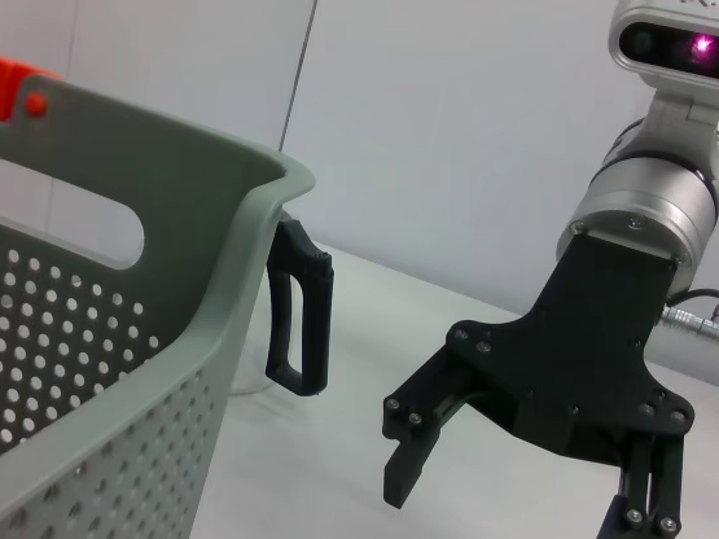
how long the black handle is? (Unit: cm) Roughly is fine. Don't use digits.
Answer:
Eleven centimetres.
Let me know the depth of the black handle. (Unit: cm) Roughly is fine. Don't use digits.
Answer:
Forty-seven centimetres.
